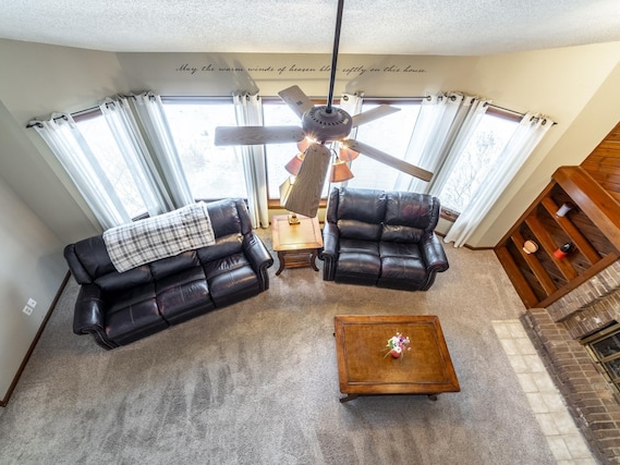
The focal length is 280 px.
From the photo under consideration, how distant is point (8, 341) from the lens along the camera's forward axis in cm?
279

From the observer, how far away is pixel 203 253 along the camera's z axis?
11.4 ft

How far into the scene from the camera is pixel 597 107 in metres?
2.68

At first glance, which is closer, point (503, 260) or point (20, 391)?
point (20, 391)

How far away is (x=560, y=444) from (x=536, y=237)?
216cm

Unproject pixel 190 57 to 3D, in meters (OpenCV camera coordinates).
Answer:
(-1.25, -1.83, 2.93)

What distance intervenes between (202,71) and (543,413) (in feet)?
16.3

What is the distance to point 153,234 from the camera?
126 inches

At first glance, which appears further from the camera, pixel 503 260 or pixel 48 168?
pixel 503 260

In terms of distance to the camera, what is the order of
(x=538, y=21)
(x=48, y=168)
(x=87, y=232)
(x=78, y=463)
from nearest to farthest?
(x=538, y=21) → (x=78, y=463) → (x=48, y=168) → (x=87, y=232)

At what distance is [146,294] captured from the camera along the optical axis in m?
3.18

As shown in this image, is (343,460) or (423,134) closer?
(343,460)

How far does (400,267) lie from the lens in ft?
11.5

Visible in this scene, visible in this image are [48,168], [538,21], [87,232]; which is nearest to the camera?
[538,21]

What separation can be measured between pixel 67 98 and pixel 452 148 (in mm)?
4323

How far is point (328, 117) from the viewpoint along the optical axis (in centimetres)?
133

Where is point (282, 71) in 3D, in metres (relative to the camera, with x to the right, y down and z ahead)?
(-0.30, -1.78, 3.11)

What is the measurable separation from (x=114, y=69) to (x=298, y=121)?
2039 millimetres

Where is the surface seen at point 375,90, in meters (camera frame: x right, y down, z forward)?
(0.78, -1.69, 3.38)

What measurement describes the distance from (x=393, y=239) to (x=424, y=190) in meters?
1.00

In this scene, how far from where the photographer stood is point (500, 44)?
2185mm

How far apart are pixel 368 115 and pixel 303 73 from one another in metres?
1.73

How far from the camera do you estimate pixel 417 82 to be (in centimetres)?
333
